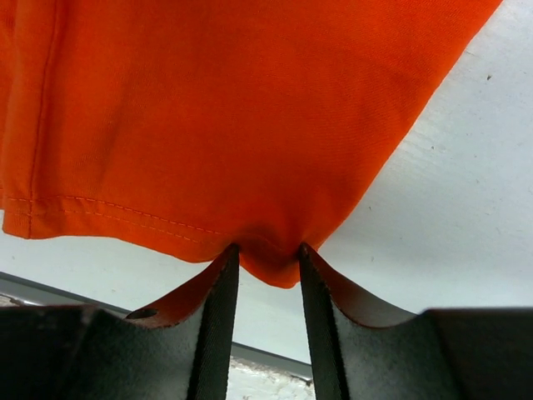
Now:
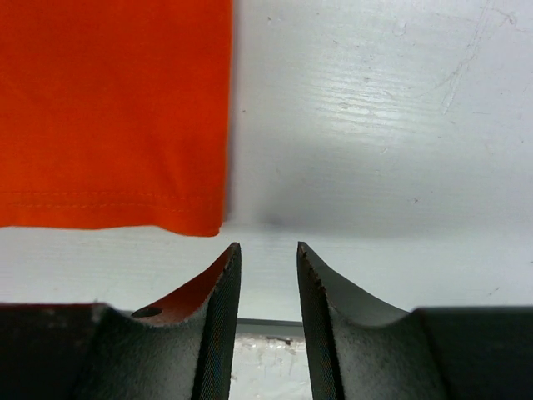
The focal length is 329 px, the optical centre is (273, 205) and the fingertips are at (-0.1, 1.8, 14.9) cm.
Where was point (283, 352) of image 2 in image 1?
[301, 390]
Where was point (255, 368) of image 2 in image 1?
[269, 396]
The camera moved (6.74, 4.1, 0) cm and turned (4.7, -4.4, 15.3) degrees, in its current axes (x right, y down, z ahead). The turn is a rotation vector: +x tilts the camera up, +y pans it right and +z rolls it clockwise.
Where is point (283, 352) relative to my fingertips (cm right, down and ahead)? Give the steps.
In image 1: (301, 390)
Lens distortion: small
Without the rotation = (301, 390) rotated by (-4.7, 4.4, -15.3) degrees = (384, 412)
Disparity in x = 384 - 283 = 101 px
Pixels from centre = 384 - 273 = 111 px
Depth = (focal length * move right - pixels from centre * move ahead) / disparity = (329 * 6.74 - 111 * 0) / 101 = (2217.46 - 0) / 101 = 2217.46 / 101 = 22.0 cm
Right of the camera = (x - centre x) * depth / focal length = (283 - 273) * 22.0 / 329 = 0.7 cm
Down from the camera = (y - centre y) * depth / focal length = (352 - 205) * 22.0 / 329 = 9.8 cm
From the fingertips = (right, down, depth) - fingertips = (0.7, 9.8, 22.0) - (-0.1, 1.8, 14.9) = (0.8, 8.0, 7.1) cm
Is that point where the fingertips would close? no
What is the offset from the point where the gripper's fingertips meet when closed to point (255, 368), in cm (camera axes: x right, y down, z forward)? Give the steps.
In image 1: (269, 396)
Lens distortion: small
Without the rotation = (269, 396) rotated by (-4.7, 4.4, -15.3) degrees = (352, 426)
Disparity in x = 352 - 255 = 97 px
Pixels from centre = 352 - 273 = 79 px
Depth = (focal length * move right - pixels from centre * move ahead) / disparity = (329 * 6.74 - 79 * 0) / 97 = (2217.46 - 0) / 97 = 2217.46 / 97 = 22.9 cm
Right of the camera: about -1.3 cm
Down from the camera: about 11.5 cm
From the fingertips = (right, down, depth) - fingertips = (-1.3, 11.5, 22.9) - (-0.1, 1.8, 14.9) = (-1.2, 9.7, 8.0) cm
Is that point where the fingertips would close? no
